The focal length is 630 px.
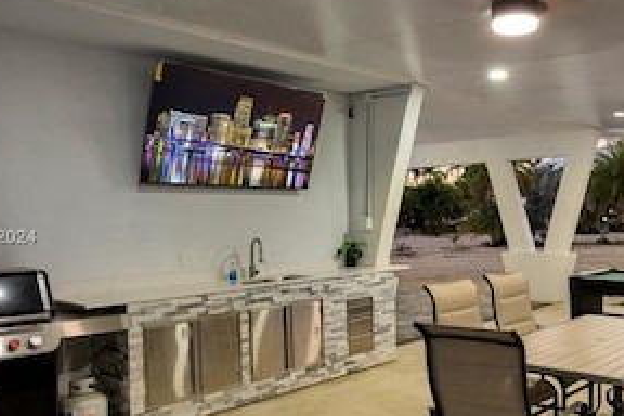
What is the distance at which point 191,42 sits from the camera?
4.82 meters

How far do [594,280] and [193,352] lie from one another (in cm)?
383

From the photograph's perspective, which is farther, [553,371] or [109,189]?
[109,189]

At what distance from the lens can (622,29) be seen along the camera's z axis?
386 centimetres

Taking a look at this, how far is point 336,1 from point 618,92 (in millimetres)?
3795

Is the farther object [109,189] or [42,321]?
[109,189]

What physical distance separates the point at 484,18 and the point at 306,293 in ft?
8.85

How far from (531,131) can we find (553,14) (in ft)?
21.1

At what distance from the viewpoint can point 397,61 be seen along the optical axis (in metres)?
5.15

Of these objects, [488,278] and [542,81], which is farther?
[542,81]

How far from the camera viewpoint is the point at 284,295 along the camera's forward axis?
5.24 meters

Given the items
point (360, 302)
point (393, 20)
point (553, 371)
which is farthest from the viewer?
point (360, 302)

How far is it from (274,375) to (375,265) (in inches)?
64.9

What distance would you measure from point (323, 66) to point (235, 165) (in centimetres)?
111

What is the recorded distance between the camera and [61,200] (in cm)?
487

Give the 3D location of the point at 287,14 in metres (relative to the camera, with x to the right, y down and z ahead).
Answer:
(-0.11, -1.17, 4.00)

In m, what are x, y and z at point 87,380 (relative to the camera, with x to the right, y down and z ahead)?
(-1.40, 1.14, 4.50)

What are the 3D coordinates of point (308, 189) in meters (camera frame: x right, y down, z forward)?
(0.02, -0.17, 6.29)

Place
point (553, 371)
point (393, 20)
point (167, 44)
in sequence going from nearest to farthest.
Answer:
point (553, 371) < point (393, 20) < point (167, 44)

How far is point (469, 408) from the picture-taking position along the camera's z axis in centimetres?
253

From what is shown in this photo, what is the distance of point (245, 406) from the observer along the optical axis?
16.4 ft

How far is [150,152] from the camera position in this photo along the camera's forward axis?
16.8ft

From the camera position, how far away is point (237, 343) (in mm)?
4931
